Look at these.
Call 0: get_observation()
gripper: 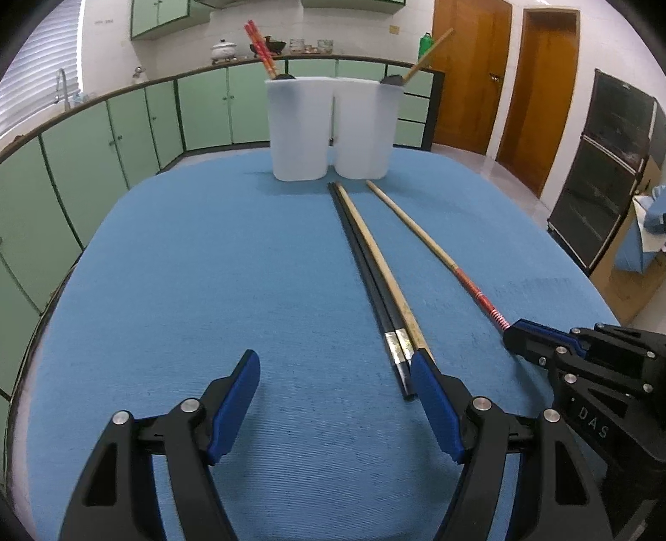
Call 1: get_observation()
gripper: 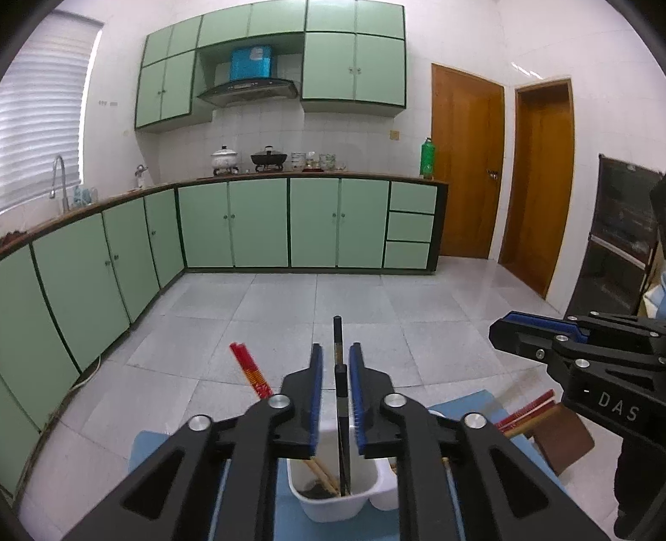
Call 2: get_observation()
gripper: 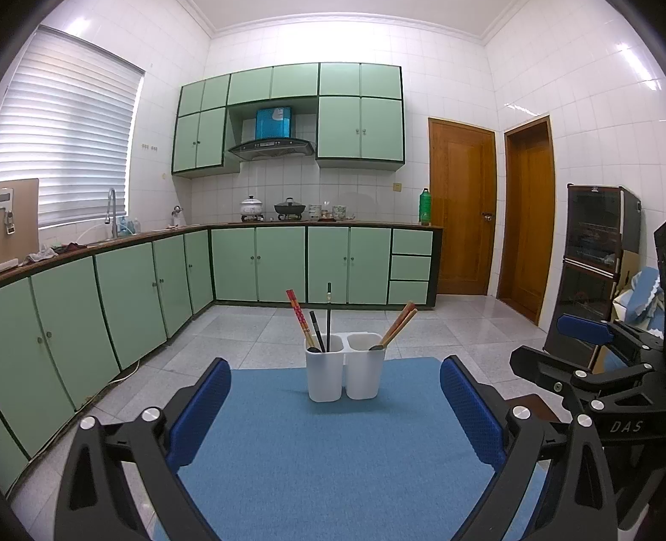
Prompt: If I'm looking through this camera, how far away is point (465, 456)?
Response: 0.302 m

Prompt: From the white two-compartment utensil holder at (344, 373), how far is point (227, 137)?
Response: 2.528 m

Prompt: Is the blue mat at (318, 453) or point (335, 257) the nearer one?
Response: the blue mat at (318, 453)

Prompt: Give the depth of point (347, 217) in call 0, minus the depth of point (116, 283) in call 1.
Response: -0.843 m

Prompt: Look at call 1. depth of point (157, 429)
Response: 0.689 m

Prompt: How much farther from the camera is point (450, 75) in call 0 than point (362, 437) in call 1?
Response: 1.746 m

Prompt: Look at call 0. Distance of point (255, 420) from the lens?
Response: 0.108 m

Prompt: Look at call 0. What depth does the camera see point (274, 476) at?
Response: 0.089 m

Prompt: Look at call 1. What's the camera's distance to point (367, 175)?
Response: 1.769 m

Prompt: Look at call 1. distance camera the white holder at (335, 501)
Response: 0.134 m

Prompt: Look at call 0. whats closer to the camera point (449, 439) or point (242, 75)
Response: point (449, 439)

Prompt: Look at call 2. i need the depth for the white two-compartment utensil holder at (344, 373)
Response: 0.491 m

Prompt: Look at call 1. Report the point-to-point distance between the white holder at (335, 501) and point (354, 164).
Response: 2.364 m

